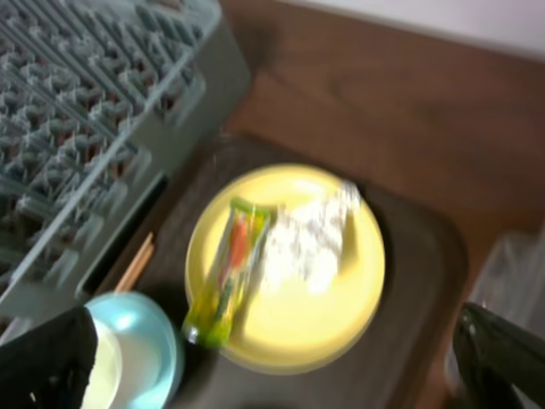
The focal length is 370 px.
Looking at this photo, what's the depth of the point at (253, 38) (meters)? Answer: About 0.477 meters.
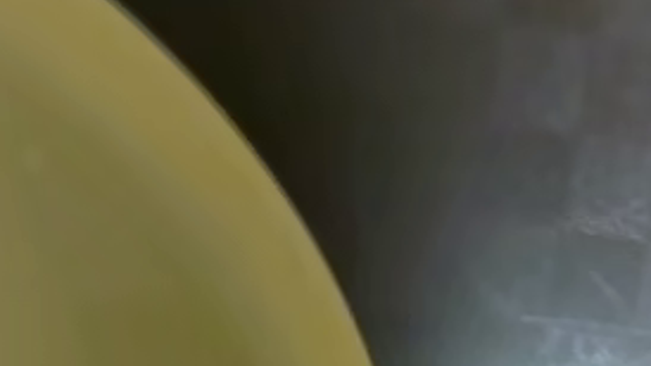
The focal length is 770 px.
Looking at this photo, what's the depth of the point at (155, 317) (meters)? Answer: About 0.098 meters.
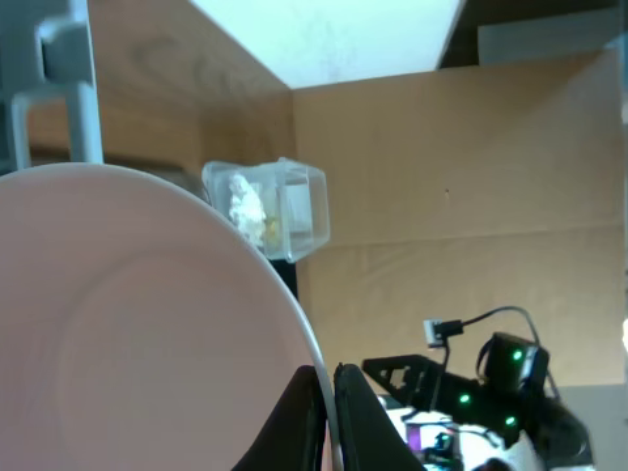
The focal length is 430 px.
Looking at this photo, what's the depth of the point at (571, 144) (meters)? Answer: About 0.995 meters.
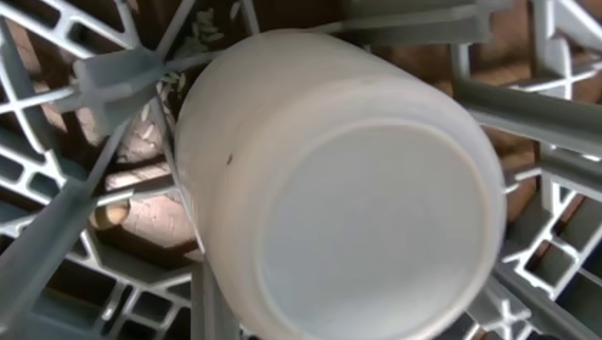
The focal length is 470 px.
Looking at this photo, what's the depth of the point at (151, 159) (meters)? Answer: About 0.176 meters.
